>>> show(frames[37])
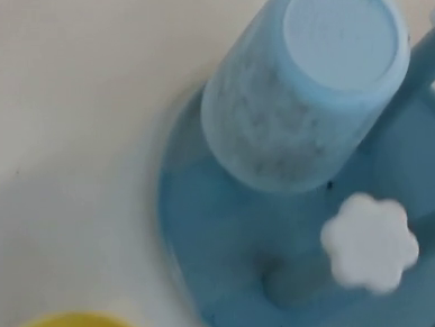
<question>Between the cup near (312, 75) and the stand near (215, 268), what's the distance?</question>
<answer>~0.15 meters</answer>
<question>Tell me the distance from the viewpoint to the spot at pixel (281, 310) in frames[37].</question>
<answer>~0.37 meters</answer>
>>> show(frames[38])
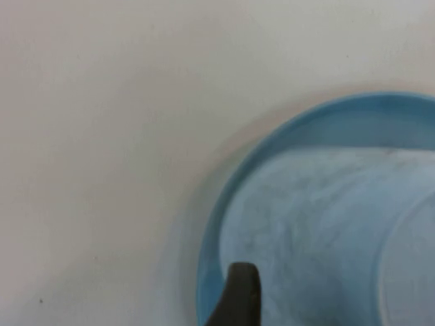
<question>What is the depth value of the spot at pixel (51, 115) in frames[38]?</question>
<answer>~0.27 meters</answer>
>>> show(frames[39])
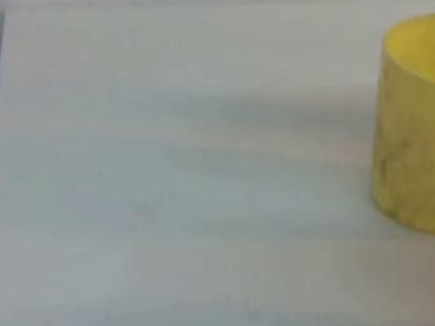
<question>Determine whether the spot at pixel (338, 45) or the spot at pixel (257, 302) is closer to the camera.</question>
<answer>the spot at pixel (257, 302)</answer>
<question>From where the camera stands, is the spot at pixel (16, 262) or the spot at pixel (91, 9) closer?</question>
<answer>the spot at pixel (16, 262)</answer>
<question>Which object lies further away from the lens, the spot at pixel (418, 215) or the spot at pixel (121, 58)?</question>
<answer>the spot at pixel (121, 58)</answer>
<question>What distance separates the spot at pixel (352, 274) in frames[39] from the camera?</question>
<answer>~0.36 meters</answer>
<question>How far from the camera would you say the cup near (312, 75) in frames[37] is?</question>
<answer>~0.27 meters</answer>
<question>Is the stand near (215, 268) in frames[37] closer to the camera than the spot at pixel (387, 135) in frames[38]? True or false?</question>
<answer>false</answer>
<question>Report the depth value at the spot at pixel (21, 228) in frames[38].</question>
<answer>~0.26 meters</answer>
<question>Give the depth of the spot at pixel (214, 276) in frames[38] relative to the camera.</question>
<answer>~0.26 meters</answer>
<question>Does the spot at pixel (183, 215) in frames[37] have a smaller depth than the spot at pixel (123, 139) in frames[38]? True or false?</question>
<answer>false</answer>
